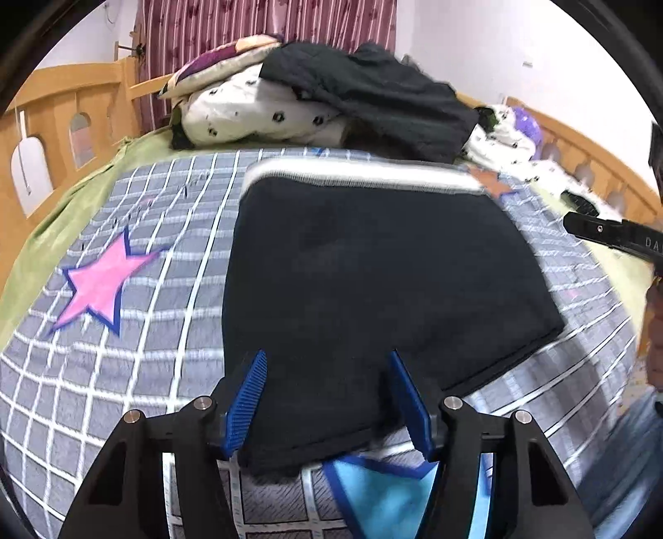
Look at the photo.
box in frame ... NO
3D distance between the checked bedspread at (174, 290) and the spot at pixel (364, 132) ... 541 mm
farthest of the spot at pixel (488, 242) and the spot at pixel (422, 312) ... The spot at pixel (488, 242)
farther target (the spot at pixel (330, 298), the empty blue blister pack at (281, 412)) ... Not visible
